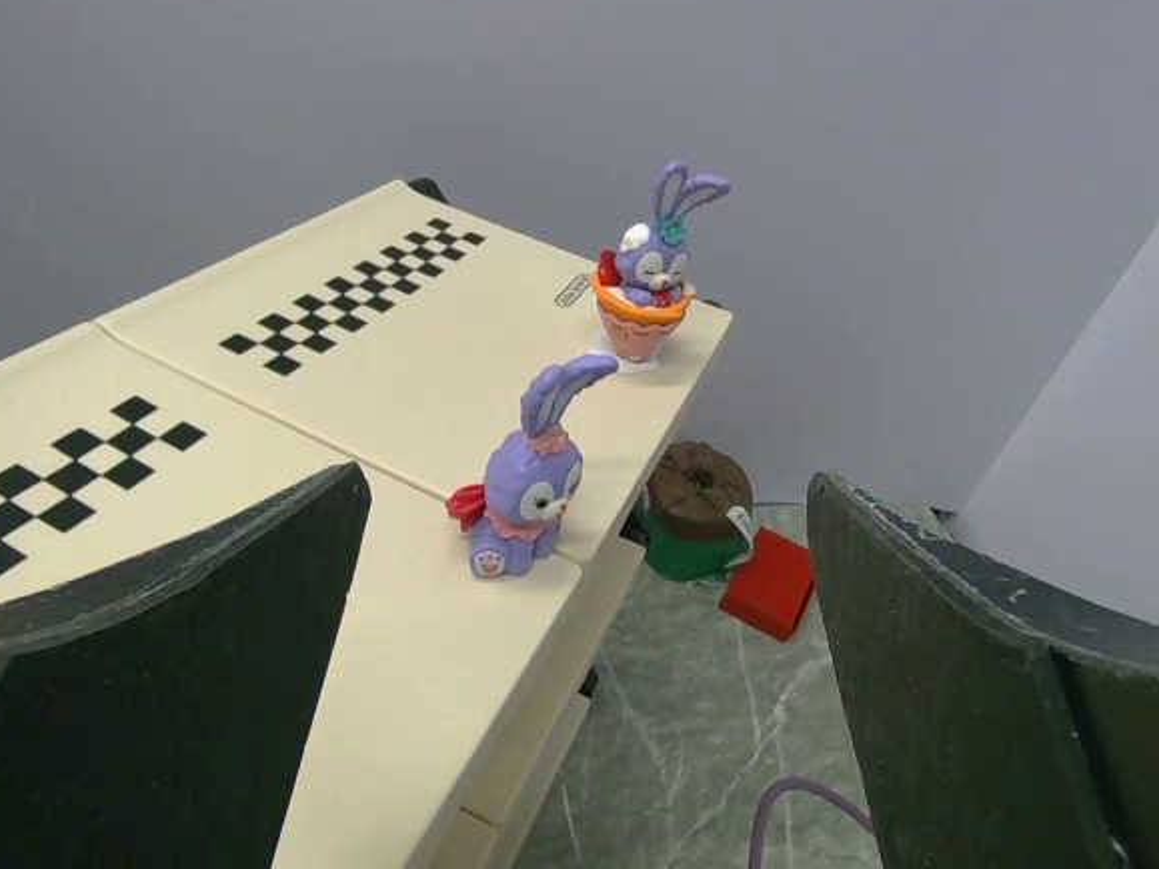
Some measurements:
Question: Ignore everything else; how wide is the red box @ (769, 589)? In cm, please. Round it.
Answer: about 8 cm

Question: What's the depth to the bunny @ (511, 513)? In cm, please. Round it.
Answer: about 26 cm

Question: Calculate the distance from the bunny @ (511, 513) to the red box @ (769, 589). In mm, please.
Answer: about 661 mm

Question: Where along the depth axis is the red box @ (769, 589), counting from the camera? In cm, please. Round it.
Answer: about 86 cm

